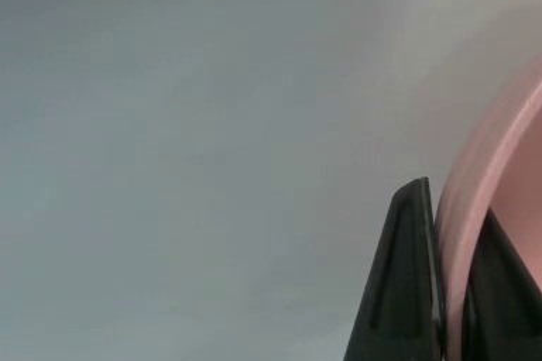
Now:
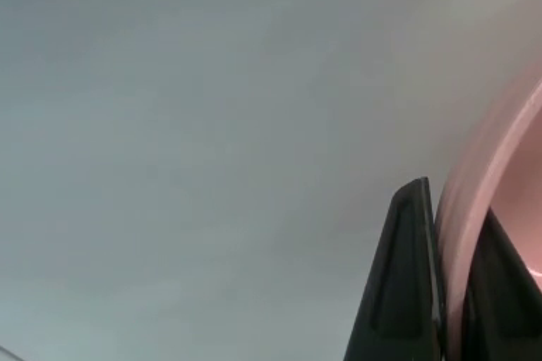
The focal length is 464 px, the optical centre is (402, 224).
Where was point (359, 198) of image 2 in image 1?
[276, 236]
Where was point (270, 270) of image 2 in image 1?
[200, 319]
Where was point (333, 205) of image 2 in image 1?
[251, 245]
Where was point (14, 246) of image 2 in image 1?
out of view
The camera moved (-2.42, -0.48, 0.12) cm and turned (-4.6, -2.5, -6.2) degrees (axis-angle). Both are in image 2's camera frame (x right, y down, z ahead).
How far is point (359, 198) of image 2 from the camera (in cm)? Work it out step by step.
Same point in image 1: (276, 236)
Lens distortion: small
Corrected for the turn = (276, 236) rotated by (4.6, 2.5, 6.2) degrees = (299, 186)
Parallax in x = 299 - 359 = -60 px
Pixels from centre = 299 - 402 = -103 px
Depth = (focal length × move right - pixels from centre × move ahead) / parallax = (464 × (-2.42) - (-103) × 0.12) / (-60) = (-1122.88 - (-12.36)) / (-60) = -1110.52 / (-60) = 18.5 cm
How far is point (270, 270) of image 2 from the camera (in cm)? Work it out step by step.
Same point in image 1: (200, 319)
Lens distortion: small
Corrected for the turn = (200, 319) rotated by (4.6, 2.5, 6.2) degrees = (219, 259)
Parallax in x = 219 - 270 = -51 px
Pixels from centre = 219 - 402 = -183 px
Depth = (focal length × move right - pixels from centre × move ahead) / parallax = (464 × (-2.42) - (-183) × 0.12) / (-51) = (-1122.88 - (-21.96)) / (-51) = -1100.92 / (-51) = 21.6 cm
